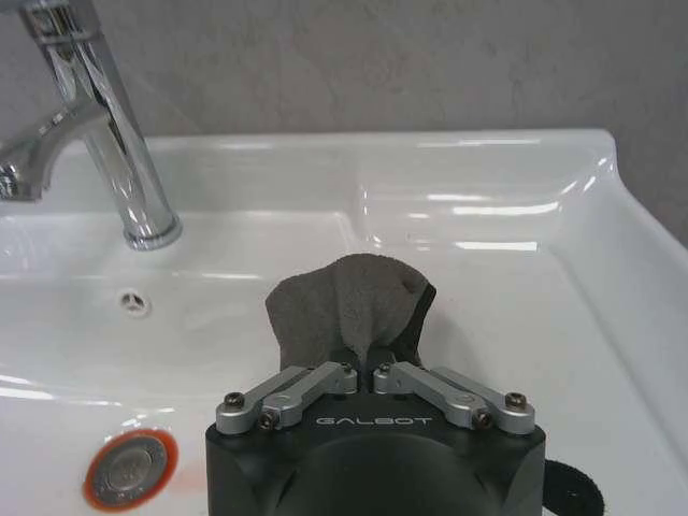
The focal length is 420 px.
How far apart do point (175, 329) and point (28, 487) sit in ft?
0.557

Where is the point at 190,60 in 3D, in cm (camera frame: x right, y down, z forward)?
(-12.7, -17.2, 35.8)

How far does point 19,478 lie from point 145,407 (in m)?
0.107

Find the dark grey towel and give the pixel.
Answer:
(350,309)

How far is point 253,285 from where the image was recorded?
34.2 centimetres

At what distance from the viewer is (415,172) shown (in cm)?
37.3

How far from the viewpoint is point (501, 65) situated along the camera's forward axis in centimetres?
34.8

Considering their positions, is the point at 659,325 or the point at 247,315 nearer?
the point at 659,325

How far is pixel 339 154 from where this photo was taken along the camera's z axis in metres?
0.376

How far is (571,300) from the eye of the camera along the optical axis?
323 mm

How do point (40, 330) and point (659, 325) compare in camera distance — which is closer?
point (659, 325)

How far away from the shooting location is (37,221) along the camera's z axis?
41.5cm

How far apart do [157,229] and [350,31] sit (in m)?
0.234

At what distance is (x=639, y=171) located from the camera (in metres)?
0.398

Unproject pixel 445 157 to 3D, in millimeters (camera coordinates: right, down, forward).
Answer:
(95, -92, 370)

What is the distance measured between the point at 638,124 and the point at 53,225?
556 mm

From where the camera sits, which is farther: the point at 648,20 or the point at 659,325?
the point at 648,20

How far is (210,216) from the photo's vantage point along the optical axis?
0.406 m
